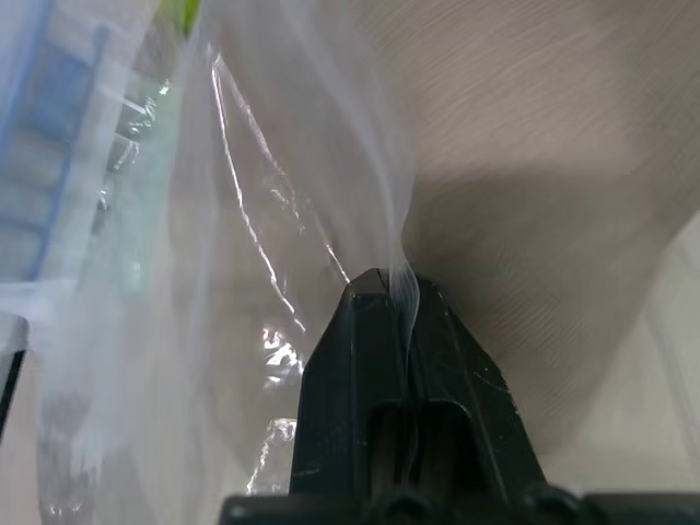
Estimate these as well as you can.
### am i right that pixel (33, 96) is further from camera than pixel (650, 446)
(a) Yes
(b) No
a

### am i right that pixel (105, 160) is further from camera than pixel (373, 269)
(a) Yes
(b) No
a

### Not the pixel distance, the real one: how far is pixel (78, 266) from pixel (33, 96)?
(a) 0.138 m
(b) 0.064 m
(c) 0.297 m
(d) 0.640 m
a

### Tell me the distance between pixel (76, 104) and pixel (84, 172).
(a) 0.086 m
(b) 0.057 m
b

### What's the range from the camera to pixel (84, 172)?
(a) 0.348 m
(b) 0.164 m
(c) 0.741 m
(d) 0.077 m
a

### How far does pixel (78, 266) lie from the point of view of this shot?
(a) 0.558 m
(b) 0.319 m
b

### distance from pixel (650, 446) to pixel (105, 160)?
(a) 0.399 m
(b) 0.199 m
a

